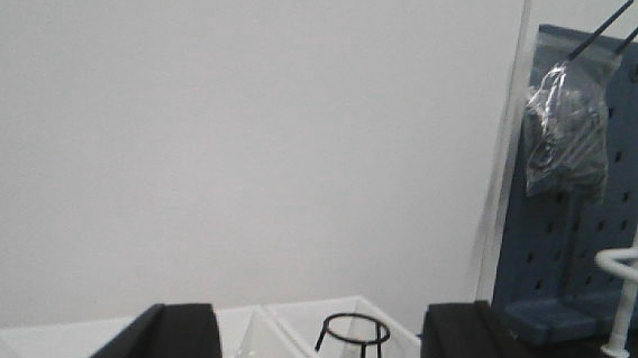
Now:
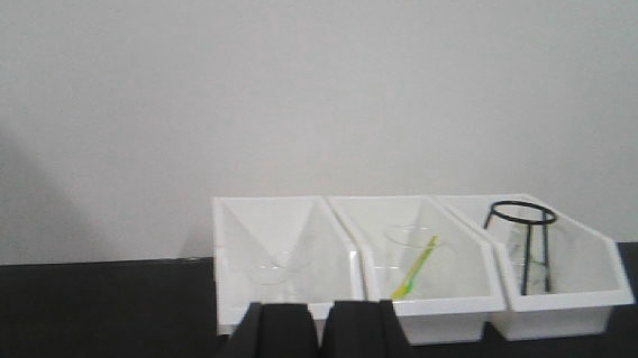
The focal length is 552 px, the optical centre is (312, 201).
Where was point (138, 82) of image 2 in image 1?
out of view
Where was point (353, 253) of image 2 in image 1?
out of view
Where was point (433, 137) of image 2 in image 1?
[265, 239]
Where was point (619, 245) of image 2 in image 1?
hidden
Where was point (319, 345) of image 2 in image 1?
on the gripper
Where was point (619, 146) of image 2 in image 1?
[444, 240]
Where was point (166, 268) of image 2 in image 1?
out of view
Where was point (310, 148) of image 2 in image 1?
[124, 258]
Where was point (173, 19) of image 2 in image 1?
out of view
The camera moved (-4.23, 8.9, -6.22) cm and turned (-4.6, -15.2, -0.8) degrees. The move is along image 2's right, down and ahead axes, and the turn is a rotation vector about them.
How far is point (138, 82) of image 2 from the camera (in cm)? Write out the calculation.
Match in image 1: out of view, so can't triangulate
Depth ~ 73.8 cm
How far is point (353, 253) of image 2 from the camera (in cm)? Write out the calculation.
Match in image 1: out of view, so can't triangulate
Depth ~ 60.3 cm
